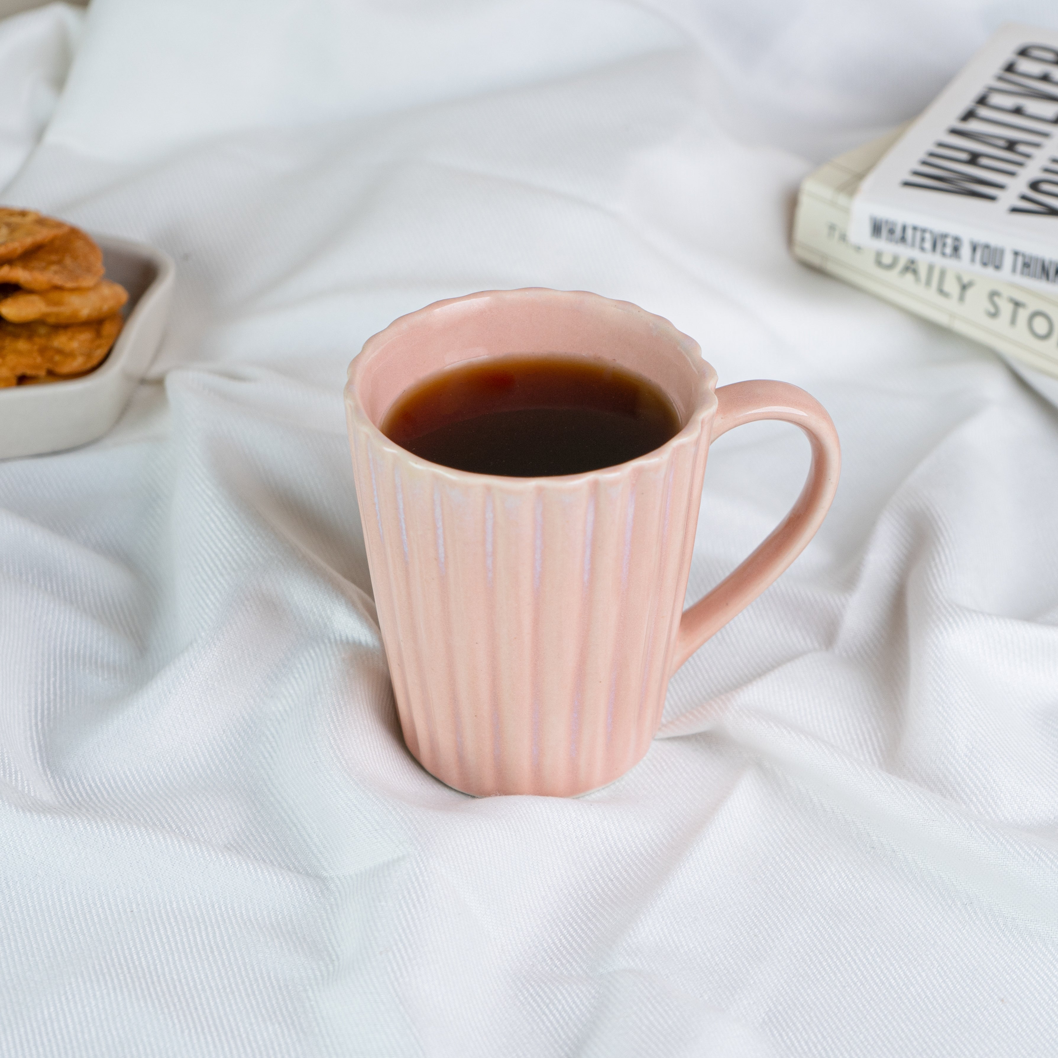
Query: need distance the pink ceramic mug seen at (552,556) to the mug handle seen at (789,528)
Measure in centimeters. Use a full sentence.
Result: The direct distance between the pink ceramic mug seen at (552,556) and the mug handle seen at (789,528) works out to 8.5cm.
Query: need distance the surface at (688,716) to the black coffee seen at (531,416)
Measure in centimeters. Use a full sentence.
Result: The direct distance between the surface at (688,716) and the black coffee seen at (531,416) works out to 10.2cm.
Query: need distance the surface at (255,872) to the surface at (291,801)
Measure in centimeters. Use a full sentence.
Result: The direct distance between the surface at (255,872) and the surface at (291,801) works out to 2.4cm.
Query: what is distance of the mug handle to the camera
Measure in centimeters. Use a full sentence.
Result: The camera sees the mug handle at a depth of 46.8cm.
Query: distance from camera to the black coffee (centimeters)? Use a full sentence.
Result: Relative to the camera, the black coffee sits at a depth of 44.3cm.
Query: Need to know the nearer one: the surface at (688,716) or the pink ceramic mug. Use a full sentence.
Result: When the surface at (688,716) and the pink ceramic mug are compared by distance to the camera, the closer is the pink ceramic mug.
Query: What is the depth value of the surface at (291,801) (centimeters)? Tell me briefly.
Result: Measured from the camera, the surface at (291,801) is 46.5cm away.
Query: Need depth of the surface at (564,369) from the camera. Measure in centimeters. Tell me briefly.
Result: The surface at (564,369) appears at a camera distance of 45.5cm.
